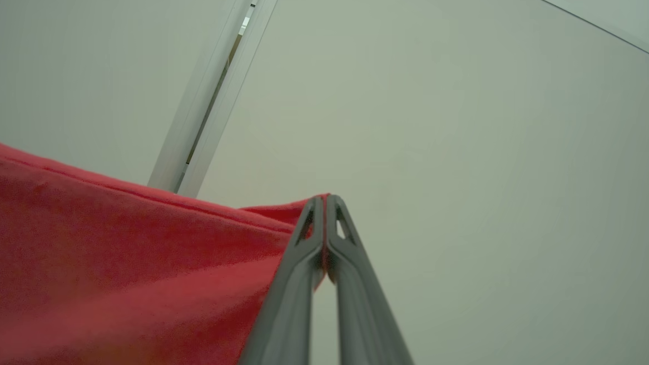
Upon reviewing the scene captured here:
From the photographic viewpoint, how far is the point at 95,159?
42.4 cm

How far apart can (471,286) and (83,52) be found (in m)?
0.75

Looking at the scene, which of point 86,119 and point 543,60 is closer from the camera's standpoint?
point 86,119

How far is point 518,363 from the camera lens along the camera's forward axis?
454 millimetres

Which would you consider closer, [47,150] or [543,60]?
[47,150]

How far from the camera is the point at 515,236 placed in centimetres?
46.6

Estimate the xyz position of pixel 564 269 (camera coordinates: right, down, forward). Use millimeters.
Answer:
(412, 150, 470)

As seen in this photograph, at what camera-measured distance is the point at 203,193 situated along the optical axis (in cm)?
42.7

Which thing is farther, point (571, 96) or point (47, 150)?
point (571, 96)

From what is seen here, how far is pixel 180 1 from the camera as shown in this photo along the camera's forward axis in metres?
0.45

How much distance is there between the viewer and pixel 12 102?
41.6cm

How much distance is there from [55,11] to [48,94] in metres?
0.15

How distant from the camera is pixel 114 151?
428 mm

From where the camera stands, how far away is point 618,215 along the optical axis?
0.48 metres

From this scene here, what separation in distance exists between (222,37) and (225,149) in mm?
197

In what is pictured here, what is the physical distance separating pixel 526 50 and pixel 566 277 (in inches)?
15.81

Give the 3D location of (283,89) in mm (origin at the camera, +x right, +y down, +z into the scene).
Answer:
(-67, -151, 448)

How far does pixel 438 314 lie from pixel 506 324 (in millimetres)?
121

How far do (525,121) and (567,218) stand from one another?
18.4 centimetres

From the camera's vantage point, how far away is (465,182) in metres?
0.46

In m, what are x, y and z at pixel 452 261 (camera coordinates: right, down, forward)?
(0.211, 0.129, 0.454)
